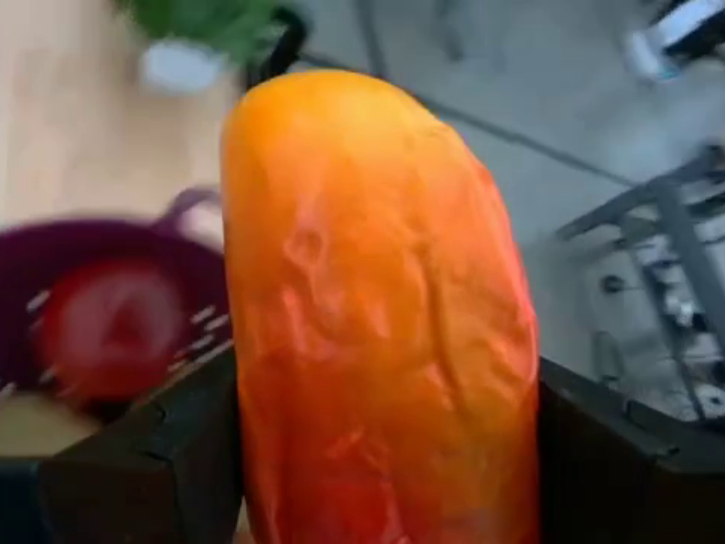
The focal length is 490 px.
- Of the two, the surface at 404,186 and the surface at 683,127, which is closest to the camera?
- The surface at 404,186, it seems.
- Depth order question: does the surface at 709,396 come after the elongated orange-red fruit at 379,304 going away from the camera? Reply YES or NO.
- YES
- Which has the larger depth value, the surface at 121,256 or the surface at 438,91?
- The surface at 438,91.
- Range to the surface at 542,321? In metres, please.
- Approximately 2.19 meters.
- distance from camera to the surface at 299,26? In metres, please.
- 0.58 meters or so.
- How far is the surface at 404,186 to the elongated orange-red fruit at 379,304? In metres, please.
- roughly 0.02 meters
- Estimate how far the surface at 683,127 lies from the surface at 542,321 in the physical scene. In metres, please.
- Estimated: 3.76 meters.
